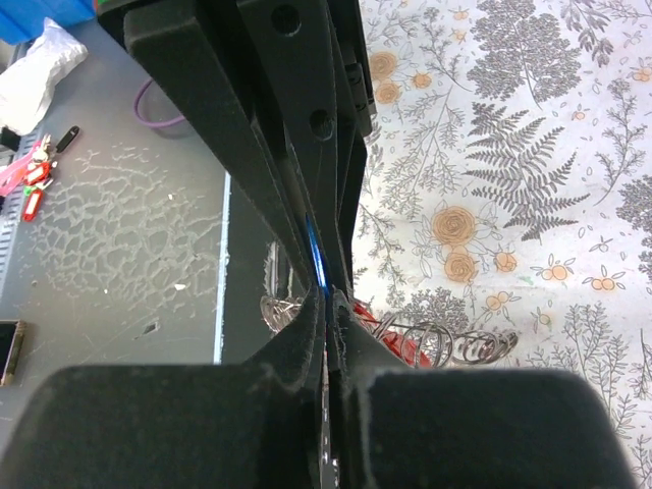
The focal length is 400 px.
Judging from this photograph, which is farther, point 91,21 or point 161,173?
point 91,21

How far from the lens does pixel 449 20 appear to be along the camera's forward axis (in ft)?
1.480

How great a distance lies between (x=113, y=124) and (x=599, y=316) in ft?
2.052

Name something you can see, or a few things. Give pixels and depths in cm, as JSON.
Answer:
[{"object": "white bag", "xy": [36, 77], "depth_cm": 60.0}, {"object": "red key", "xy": [408, 345], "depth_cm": 35.7}, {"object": "blue key", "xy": [318, 260], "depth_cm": 15.1}]

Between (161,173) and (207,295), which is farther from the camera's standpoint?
(161,173)

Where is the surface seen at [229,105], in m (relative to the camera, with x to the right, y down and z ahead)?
(-0.030, -0.043, 0.119)

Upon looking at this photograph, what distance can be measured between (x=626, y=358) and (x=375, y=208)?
0.246 metres

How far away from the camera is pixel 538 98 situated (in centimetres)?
39.2

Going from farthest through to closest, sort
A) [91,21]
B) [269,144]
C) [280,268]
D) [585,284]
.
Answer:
[91,21] → [280,268] → [585,284] → [269,144]

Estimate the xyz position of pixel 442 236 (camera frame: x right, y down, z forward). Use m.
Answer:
(0.107, -0.012, 0.380)

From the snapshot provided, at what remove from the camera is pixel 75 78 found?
62.3 centimetres

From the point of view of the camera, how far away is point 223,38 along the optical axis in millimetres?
118

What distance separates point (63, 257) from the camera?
0.515 m

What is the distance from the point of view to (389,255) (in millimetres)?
389

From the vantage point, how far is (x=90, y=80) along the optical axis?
61.0 cm

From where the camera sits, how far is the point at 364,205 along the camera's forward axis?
0.413 m

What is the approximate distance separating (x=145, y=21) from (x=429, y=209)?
0.325 metres

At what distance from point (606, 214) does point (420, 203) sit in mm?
161
